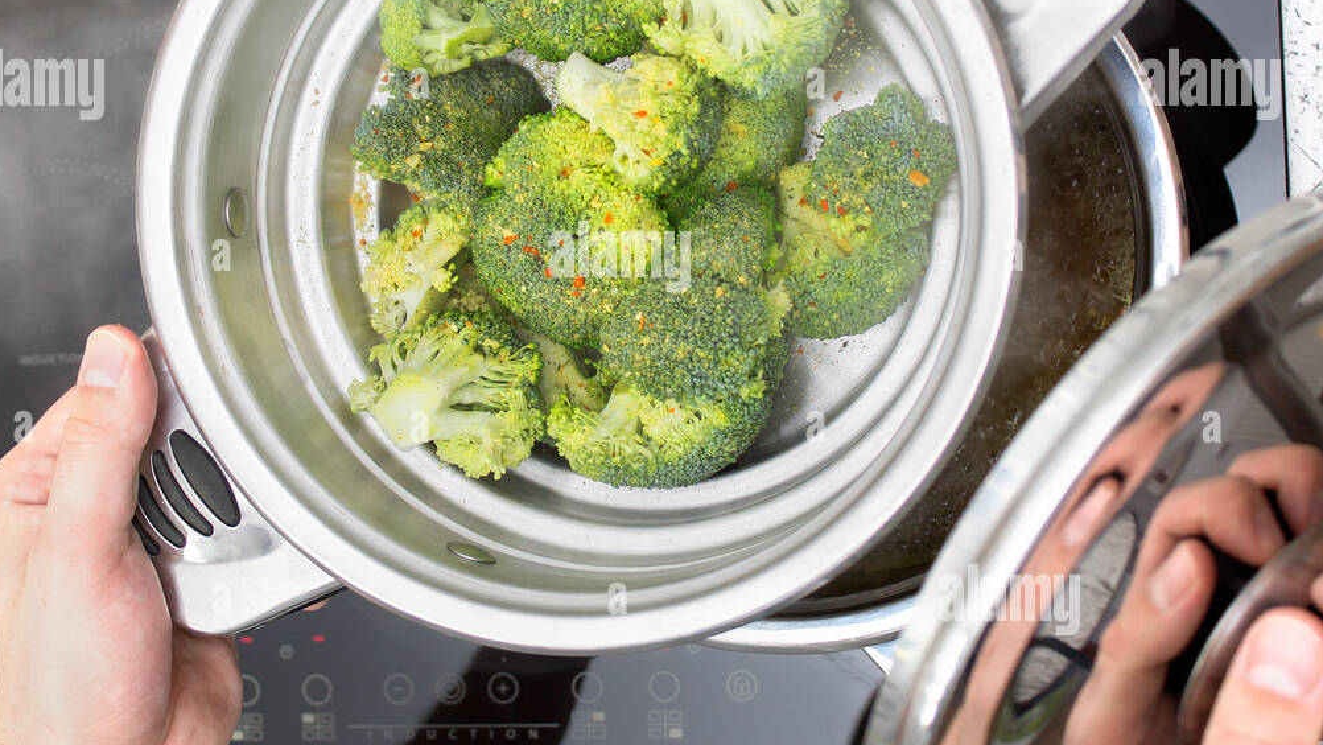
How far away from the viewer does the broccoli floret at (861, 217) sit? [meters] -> 0.341 m
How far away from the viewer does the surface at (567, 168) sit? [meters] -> 0.345 m
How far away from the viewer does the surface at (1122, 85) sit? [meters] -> 0.355 m
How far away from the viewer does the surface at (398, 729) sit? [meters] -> 0.389 m
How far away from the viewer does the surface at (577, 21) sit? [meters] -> 0.346 m
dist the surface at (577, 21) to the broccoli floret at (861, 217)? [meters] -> 0.098 m
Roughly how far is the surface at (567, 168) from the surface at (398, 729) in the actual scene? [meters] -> 0.188 m
